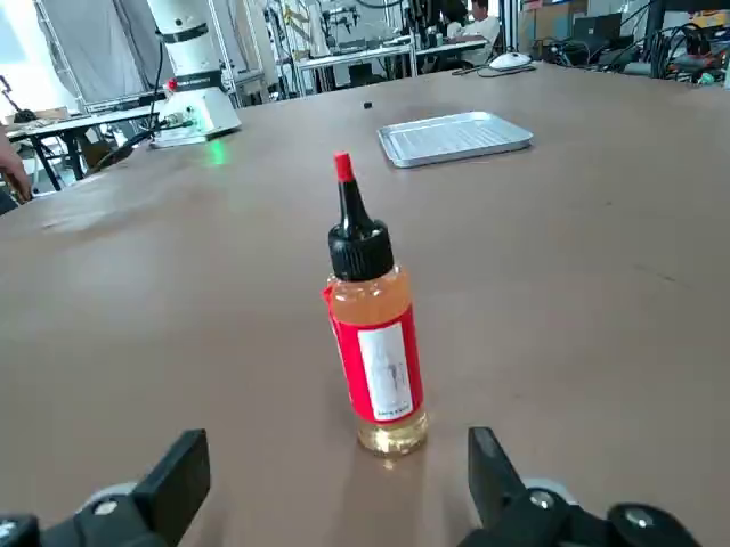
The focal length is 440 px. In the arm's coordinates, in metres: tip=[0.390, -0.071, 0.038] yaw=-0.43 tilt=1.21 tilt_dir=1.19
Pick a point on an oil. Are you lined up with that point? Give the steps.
Oil: at (376, 348)
Spot straight below the gripper: (361, 505)
Gap right in the picture ≈ 0.016 m
Gap up in the picture ≈ 0.020 m
Picture right, in the arm's axes = (cos(yaw), sin(yaw)) = (cos(-0.43), sin(-0.43)) = (0.909, -0.417)
Picture up, in the arm's axes = (-sin(yaw), cos(yaw)) = (0.417, 0.909)
Move = gap right * picture right + gap up * picture up = 0.016 * (0.909, -0.417) + 0.020 * (0.417, 0.909) = (0.023, 0.012) m
Goal = tip + move = (0.390, -0.071) + (0.023, 0.012) = (0.413, -0.059) m
Length of the move = sqrt(0.023^2 + 0.012^2) = 0.026 m
Lined up (within 0.02 m)? 0.026 >= 0.02, so no
